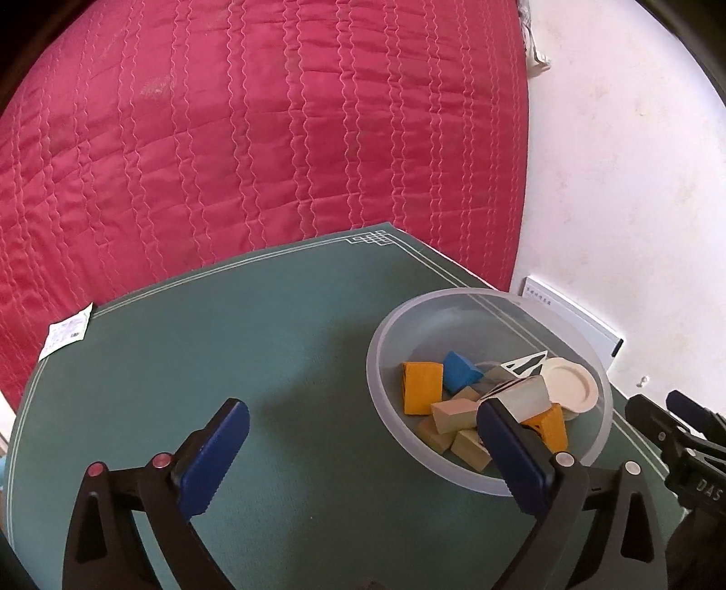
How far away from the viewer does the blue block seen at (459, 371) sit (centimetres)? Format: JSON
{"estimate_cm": 22.5}
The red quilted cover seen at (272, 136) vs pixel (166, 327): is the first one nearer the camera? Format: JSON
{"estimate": false}
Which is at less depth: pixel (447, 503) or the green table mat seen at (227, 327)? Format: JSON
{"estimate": "pixel (447, 503)"}
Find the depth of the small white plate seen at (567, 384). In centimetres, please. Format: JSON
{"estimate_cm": 19.4}
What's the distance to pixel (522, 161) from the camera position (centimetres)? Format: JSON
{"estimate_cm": 63.1}
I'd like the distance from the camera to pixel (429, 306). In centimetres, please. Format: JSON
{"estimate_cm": 28.1}
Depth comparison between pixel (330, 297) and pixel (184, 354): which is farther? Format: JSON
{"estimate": "pixel (330, 297)"}
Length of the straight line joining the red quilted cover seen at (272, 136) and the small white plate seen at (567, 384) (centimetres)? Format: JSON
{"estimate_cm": 52.9}
